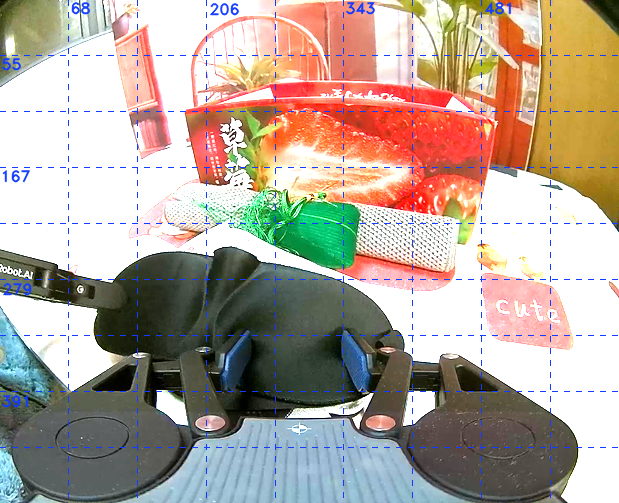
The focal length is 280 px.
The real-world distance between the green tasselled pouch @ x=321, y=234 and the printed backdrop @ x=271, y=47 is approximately 63.2 centimeters.
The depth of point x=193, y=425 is 5.5 centimeters.
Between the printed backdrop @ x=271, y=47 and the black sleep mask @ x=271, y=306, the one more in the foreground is the black sleep mask.
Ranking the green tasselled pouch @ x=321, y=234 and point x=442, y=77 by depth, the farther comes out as point x=442, y=77.
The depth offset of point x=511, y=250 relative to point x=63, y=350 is 5.4 centimeters.
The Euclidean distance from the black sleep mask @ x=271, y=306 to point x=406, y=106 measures 18.5 centimeters.
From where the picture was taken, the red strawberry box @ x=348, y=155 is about 24.1 centimeters away.
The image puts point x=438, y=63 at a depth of 45.2 centimeters.
